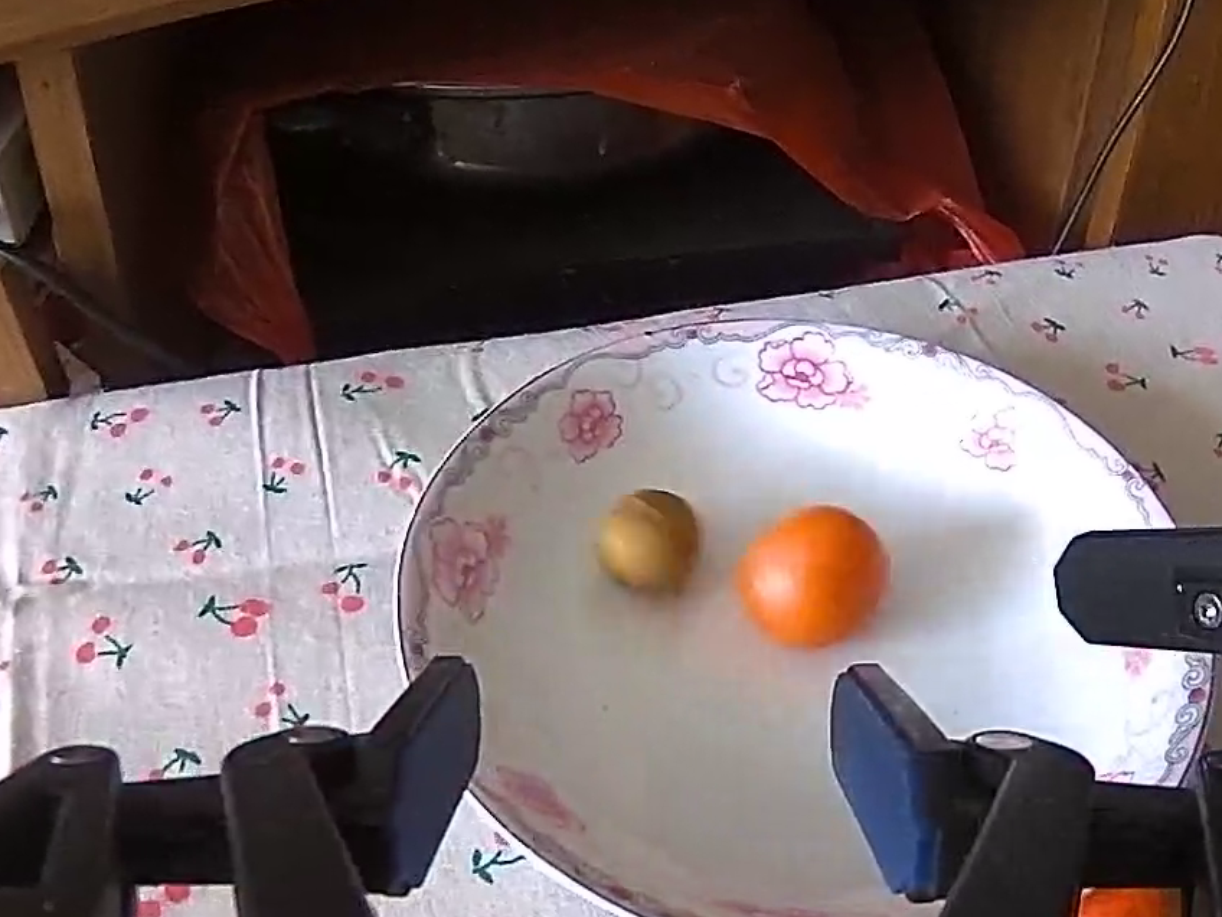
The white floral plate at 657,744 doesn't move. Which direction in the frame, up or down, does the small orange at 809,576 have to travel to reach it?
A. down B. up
A
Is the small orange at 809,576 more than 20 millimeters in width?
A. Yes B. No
A
